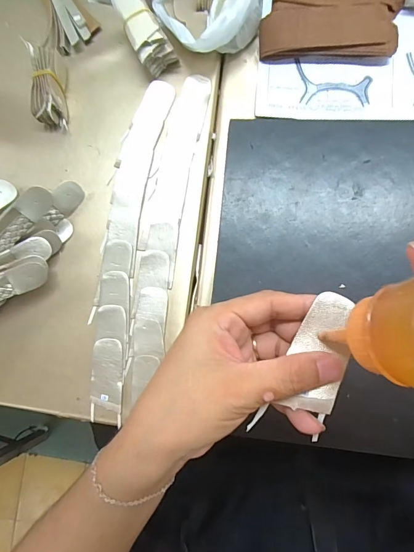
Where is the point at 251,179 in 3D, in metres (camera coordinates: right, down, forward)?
(0.044, -0.095, 0.341)

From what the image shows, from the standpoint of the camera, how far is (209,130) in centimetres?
37.5

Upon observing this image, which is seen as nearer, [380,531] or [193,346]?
[193,346]

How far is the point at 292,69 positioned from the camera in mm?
370

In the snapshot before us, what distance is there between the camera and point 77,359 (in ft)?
1.17

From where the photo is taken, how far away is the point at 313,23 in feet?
1.14

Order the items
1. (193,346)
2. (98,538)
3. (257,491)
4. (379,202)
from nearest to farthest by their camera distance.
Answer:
(193,346)
(98,538)
(379,202)
(257,491)

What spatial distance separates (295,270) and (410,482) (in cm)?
28.1

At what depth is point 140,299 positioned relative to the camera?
353mm

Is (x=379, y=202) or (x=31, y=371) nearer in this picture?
(x=379, y=202)

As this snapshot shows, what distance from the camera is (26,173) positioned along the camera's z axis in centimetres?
38.6

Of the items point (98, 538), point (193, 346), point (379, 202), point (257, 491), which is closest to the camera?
point (193, 346)

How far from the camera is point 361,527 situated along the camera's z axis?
1.081 ft

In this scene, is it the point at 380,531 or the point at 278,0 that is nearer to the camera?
the point at 380,531

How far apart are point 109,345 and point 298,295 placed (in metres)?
0.22

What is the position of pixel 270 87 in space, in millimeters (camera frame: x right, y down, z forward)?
(68, -200, 368)

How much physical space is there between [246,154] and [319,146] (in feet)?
0.23

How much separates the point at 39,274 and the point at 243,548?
0.33 meters

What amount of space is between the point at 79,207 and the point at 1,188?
0.285 feet

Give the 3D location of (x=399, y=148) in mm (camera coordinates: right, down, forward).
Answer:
(181, -119, 325)

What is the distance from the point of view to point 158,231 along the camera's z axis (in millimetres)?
359

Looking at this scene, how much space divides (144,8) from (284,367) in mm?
375

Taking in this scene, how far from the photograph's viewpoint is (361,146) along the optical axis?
32.9 cm
